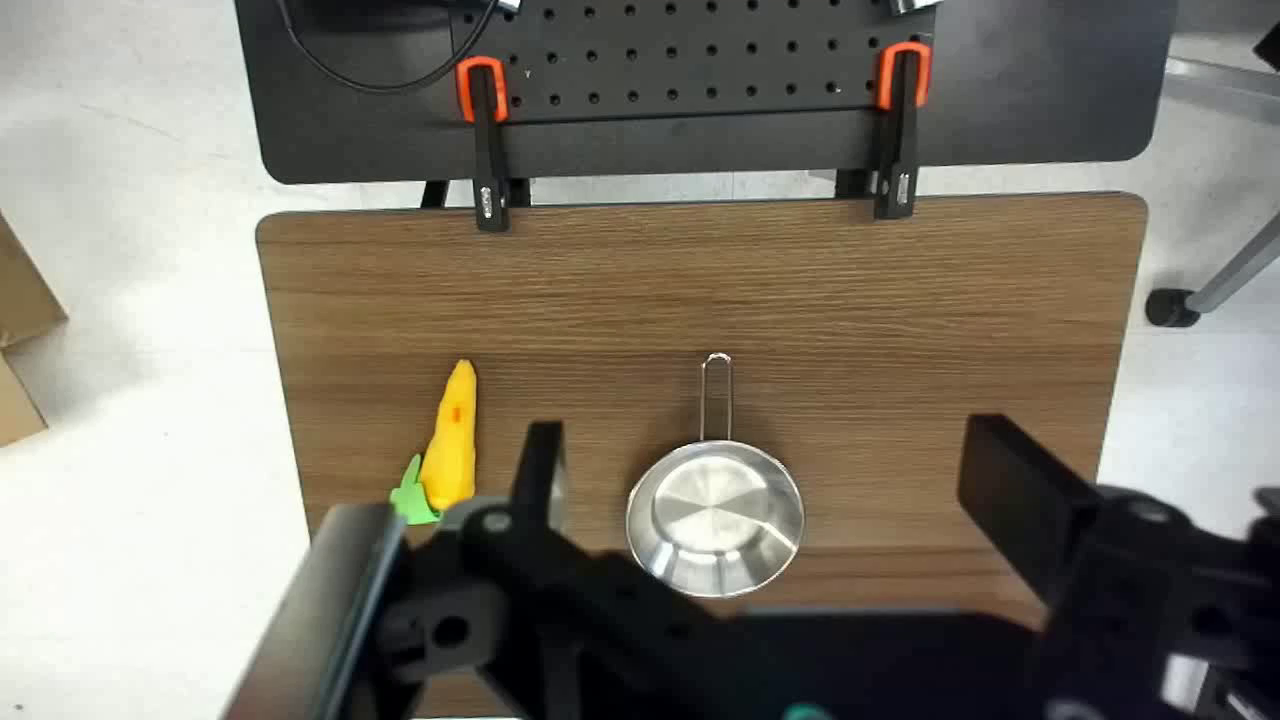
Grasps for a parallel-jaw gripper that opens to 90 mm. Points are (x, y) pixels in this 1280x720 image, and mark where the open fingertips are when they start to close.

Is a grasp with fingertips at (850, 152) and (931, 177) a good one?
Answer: Yes

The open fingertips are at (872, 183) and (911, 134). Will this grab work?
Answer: No

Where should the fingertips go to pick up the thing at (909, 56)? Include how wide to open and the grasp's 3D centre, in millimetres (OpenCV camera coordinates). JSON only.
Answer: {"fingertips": [[864, 132], [925, 132]], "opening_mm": 39, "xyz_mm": [161, -147, 468]}

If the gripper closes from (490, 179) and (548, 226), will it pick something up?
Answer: No

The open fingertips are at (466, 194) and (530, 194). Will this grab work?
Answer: Yes

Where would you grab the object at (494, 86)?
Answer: [[466, 146], [519, 131]]

